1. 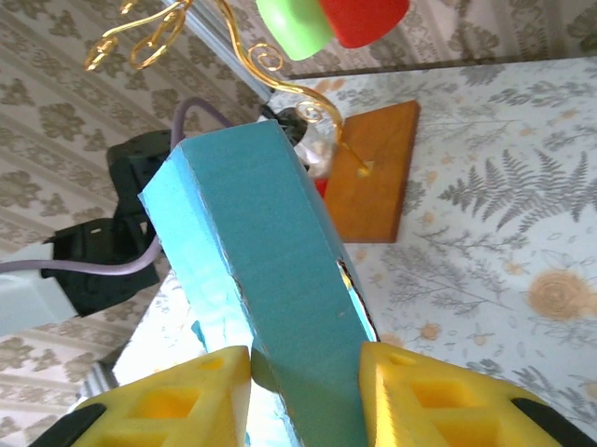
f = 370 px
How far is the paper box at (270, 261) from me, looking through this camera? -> 9.2 cm
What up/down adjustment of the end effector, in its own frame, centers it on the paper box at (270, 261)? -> 2.4 cm up
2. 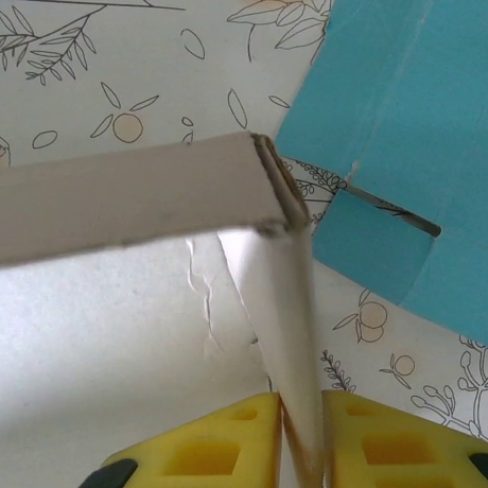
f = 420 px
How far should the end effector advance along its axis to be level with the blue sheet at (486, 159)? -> 5.1 cm
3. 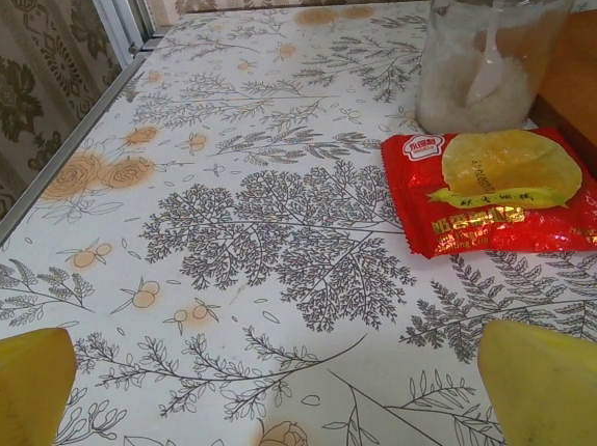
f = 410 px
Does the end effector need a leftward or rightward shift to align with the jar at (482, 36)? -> right
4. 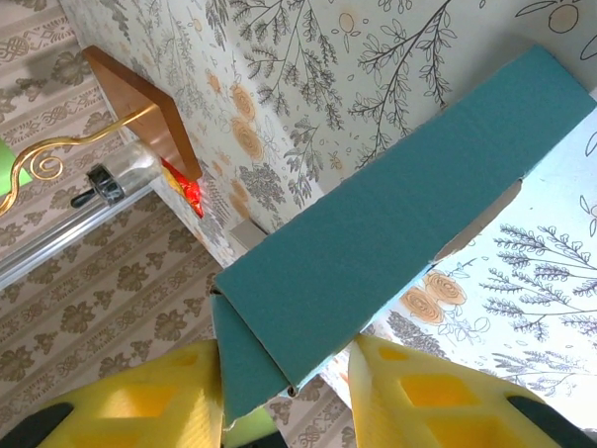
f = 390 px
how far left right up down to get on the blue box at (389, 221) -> 2.5 cm to the right; 2.9 cm up
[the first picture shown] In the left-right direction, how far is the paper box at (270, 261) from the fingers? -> 0.9 cm to the left
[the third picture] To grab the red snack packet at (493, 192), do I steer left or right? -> right
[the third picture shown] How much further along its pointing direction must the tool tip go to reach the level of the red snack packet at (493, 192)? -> 10.2 cm
